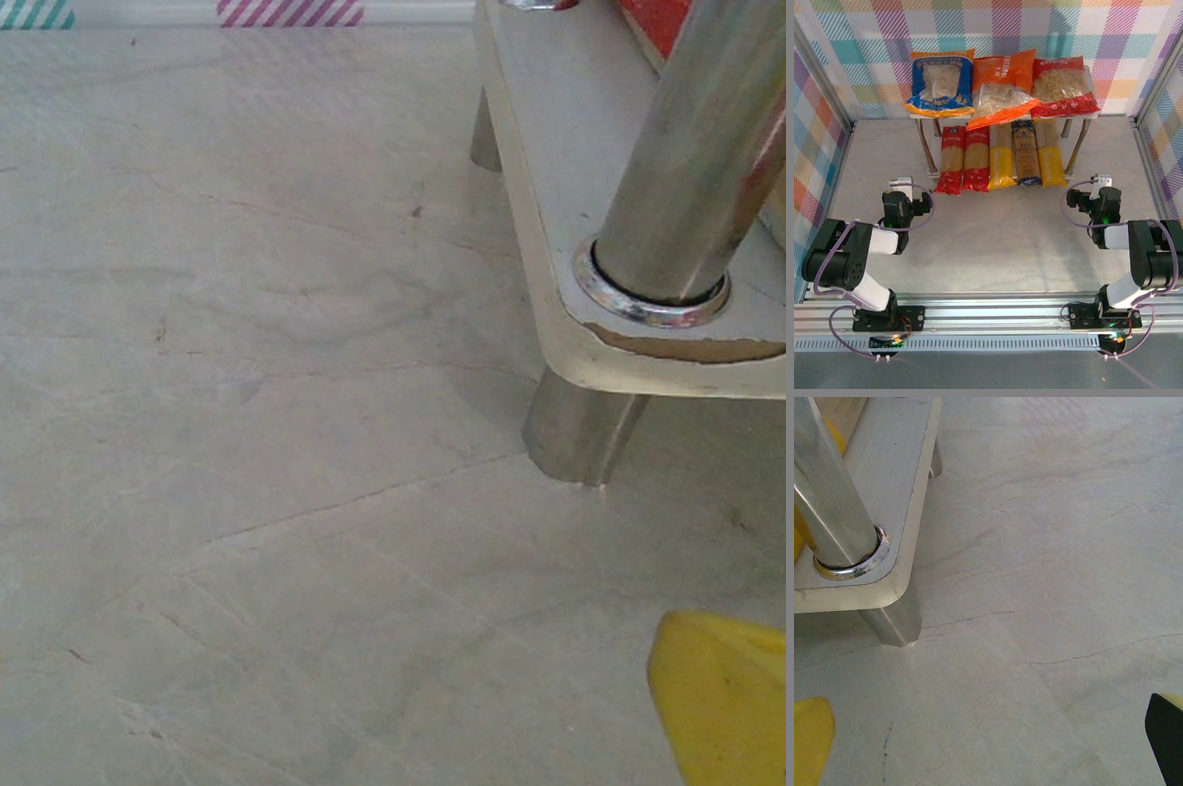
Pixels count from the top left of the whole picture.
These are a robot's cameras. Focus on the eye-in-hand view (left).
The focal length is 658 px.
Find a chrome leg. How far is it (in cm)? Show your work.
Pixel: (683, 165)
Endpoints: (647, 115), (776, 175)
Span in the image = √((776 − 647)² + (175 − 115)²) = 142 px
Physical span ≈ 2.3 cm
Depth = focal length × physical span / span in the image = 658 × 2.3 / 142 = 10.7 cm
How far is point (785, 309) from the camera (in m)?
0.13
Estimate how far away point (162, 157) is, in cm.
29.4
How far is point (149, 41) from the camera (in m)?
0.38
